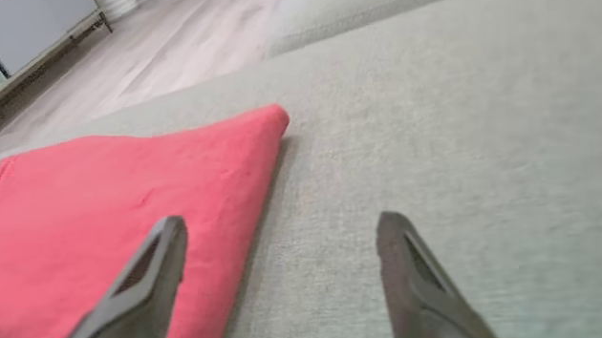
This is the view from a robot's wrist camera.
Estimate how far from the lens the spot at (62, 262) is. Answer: Estimated at 196 millimetres.
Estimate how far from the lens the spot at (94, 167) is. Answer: Estimated at 251 millimetres.
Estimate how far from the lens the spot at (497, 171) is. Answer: Estimated at 186 millimetres.
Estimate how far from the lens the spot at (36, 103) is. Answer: Estimated at 2261 millimetres.
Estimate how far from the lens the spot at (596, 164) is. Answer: Estimated at 172 millimetres.
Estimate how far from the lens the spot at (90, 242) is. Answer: Estimated at 198 millimetres.
